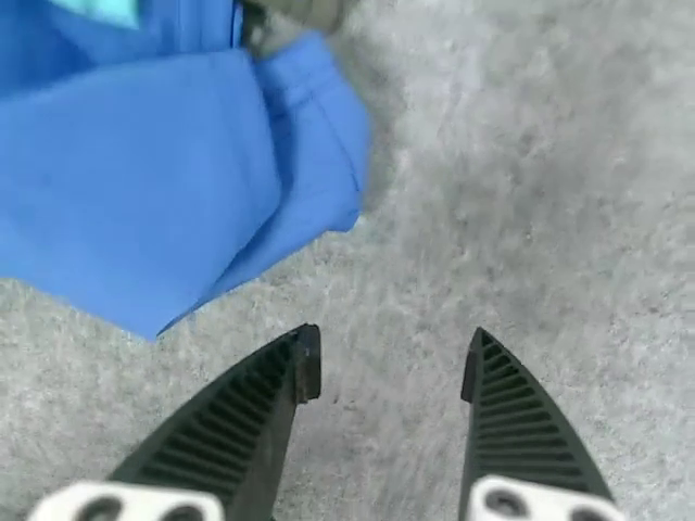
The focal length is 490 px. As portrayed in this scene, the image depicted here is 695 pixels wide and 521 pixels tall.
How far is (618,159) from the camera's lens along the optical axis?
0.219 metres

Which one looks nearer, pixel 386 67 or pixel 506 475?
pixel 506 475

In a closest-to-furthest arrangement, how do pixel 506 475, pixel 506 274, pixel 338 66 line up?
pixel 506 475 → pixel 338 66 → pixel 506 274

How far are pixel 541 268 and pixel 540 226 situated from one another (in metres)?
0.019

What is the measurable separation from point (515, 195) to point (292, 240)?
10.1cm

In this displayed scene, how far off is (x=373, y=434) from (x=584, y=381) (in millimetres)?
105

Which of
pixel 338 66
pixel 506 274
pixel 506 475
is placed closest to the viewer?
pixel 506 475

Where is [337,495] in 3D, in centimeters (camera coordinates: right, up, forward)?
(-1.0, -10.9, 22.9)

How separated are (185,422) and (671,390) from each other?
243 millimetres

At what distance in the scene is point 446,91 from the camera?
0.205 metres

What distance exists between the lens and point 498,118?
21.0cm

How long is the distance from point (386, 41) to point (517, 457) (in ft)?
0.556

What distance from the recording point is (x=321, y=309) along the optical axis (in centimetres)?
21.4

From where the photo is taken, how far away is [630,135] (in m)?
0.218

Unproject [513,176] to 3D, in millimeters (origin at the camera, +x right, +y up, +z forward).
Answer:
(68, 37, 215)

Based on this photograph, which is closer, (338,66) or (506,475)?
(506,475)

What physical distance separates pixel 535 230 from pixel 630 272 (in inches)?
2.03

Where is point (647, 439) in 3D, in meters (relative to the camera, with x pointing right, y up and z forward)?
(0.145, -0.089, 0.246)

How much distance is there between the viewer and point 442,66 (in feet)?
0.668

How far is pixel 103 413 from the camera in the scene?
210mm

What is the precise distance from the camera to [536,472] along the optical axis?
0.264 feet

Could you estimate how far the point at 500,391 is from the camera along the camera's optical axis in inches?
4.09

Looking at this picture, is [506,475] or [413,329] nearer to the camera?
[506,475]
